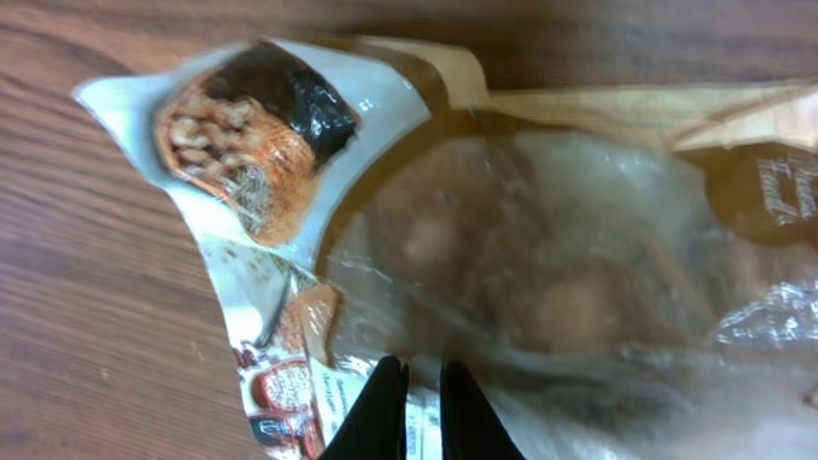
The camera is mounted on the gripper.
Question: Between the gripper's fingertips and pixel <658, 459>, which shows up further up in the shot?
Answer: In the shot, the gripper's fingertips appear further up.

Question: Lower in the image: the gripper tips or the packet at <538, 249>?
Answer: The gripper tips are lower in the image.

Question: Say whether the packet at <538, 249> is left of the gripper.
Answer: No

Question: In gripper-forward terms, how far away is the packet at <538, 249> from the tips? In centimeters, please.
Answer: Around 2 cm forward.

